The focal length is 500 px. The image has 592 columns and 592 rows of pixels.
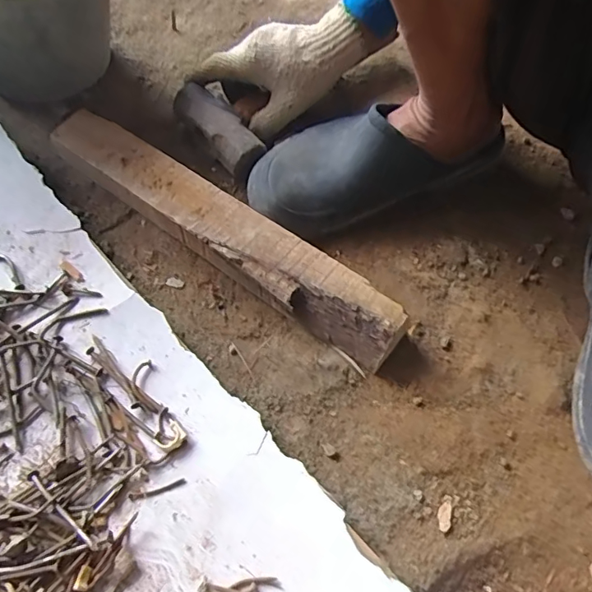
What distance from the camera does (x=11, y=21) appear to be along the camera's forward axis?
0.458 metres

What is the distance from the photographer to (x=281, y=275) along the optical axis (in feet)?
1.365

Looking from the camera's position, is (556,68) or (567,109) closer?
(556,68)

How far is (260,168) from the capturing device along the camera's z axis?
1.578 feet

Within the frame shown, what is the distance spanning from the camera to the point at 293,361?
16.14 inches

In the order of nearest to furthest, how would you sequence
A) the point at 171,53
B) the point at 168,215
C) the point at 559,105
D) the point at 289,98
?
the point at 559,105 → the point at 168,215 → the point at 289,98 → the point at 171,53

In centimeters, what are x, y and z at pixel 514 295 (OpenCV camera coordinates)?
(20.0, -0.1, 46.6)

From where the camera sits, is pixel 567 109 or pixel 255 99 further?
pixel 255 99

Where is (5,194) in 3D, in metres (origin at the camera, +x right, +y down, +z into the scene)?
(-0.274, -0.096, 0.462)

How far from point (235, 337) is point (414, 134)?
0.795 ft

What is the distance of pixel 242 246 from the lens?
431 millimetres

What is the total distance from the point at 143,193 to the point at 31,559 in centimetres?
29.5

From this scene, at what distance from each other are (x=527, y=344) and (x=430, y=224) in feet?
0.464

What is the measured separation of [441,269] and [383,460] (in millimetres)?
188

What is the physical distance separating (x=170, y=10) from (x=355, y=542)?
0.706 m

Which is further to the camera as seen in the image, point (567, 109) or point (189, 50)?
point (189, 50)

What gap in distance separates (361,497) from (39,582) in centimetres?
21.0

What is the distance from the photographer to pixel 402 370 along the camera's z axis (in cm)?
41.3

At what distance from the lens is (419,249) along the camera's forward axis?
1.586ft

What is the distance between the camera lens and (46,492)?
0.336m

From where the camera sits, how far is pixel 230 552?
0.325 metres

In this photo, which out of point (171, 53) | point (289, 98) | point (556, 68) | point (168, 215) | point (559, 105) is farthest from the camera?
point (171, 53)

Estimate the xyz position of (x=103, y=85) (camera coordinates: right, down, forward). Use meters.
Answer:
(-0.232, -0.254, 0.586)
